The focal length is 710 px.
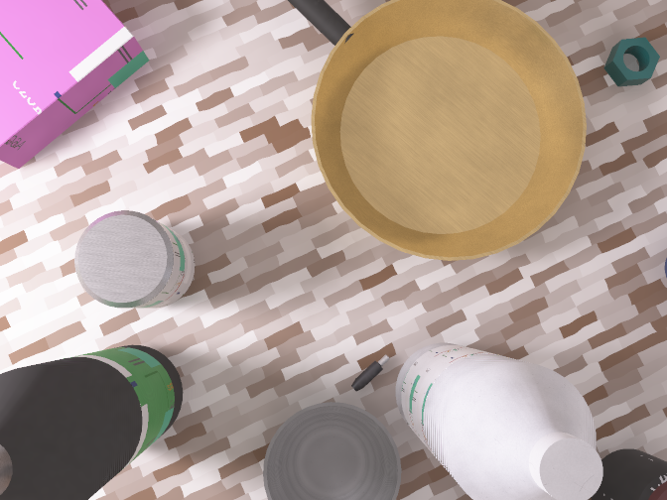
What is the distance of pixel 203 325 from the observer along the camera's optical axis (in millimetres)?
638

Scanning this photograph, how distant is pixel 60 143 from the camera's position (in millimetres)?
647

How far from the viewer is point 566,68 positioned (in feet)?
2.05

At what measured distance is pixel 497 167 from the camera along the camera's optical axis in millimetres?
655

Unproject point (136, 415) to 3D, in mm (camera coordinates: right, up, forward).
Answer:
(-129, -108, 464)

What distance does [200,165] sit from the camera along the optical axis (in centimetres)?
64.9

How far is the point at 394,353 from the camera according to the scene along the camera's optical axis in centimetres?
64.2

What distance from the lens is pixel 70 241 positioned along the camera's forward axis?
0.64m

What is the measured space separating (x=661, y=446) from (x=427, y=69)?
1.328 feet

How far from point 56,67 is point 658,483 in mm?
585

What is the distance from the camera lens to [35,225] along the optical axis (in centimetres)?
64.0

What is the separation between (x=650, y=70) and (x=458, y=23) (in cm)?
18.1

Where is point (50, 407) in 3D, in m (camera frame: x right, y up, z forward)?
(-0.150, -0.084, 0.377)

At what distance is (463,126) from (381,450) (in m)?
0.30

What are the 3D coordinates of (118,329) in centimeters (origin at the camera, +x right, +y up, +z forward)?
(-19.2, -7.1, 63.5)

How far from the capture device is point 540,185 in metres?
0.64

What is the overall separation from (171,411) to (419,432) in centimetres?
20.6
